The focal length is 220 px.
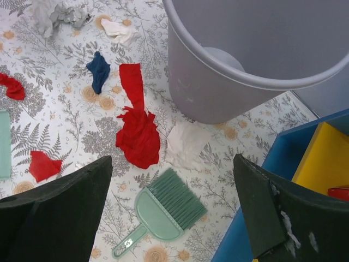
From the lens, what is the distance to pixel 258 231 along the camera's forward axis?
10.4 cm

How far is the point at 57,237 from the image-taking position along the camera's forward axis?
0.08 meters

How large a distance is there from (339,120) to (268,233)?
1.083 ft

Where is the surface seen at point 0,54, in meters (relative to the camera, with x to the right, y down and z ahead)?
(-0.384, -0.175, 0.468)

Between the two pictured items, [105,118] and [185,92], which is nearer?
[185,92]

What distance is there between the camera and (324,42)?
11.00 inches

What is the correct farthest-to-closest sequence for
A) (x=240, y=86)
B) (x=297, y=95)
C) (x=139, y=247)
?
(x=297, y=95) → (x=139, y=247) → (x=240, y=86)

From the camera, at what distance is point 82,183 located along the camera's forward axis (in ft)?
0.33

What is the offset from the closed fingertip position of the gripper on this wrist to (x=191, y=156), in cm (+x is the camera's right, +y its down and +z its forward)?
(3.7, 3.1, 30.6)

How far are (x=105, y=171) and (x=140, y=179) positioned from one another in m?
0.32

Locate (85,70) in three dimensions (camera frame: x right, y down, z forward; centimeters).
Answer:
(-20.0, -14.2, 48.0)

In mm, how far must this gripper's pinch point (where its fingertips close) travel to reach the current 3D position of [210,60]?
118

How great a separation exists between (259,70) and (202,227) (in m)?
0.35

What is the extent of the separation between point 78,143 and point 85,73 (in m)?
0.16

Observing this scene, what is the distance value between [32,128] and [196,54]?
398 millimetres

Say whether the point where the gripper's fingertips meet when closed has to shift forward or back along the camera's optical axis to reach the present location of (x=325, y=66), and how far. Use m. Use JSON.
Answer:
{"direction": "forward", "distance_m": 0.092}

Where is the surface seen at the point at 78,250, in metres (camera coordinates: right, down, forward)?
(-0.044, 0.054, 0.098)

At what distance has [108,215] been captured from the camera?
1.395 ft

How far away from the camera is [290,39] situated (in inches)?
13.50

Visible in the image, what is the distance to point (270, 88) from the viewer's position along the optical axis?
0.22 m

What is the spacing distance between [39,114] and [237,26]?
17.57 inches

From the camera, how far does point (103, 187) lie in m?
0.13

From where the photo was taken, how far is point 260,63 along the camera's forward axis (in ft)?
1.42

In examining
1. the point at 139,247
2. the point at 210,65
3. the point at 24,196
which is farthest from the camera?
the point at 139,247

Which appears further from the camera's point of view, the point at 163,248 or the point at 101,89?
the point at 101,89

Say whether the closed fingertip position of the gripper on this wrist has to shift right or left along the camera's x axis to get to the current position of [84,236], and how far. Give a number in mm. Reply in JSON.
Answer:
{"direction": "left", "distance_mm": 43}

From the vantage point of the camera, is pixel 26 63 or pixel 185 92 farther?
pixel 26 63
